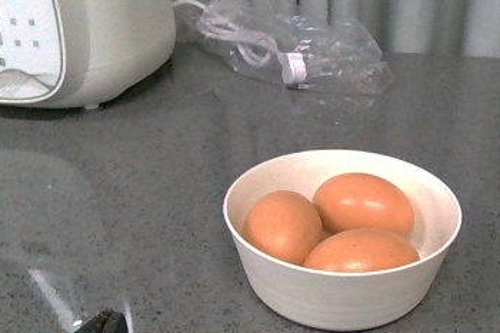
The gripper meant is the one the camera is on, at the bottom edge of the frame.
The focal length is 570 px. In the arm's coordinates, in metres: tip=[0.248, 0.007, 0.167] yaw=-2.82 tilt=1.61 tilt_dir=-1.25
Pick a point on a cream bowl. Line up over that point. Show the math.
Cream bowl: at (343, 289)
Going straight down, the gripper lands: below the picture
Error right in the picture ≈ 0.007 m
Error up in the picture ≈ 0.120 m
Picture right, in the arm's axes = (cos(yaw), sin(yaw)) = (cos(-2.82), sin(-2.82)) = (-0.949, -0.316)
Picture up, in the arm's axes = (-sin(yaw), cos(yaw)) = (0.316, -0.949)
Move = error right · picture right + error up · picture up = 0.007 · (-0.949, -0.316) + 0.120 · (0.316, -0.949) = (0.031, -0.116) m
New position = tip + move = (0.248, 0.007) + (0.031, -0.116) = (0.279, -0.109) m
Distance to move = √(0.031² + (-0.116)²) = 0.120 m
Lined up before moving (within 0.02 m)? 0.120 ≥ 0.02, so no
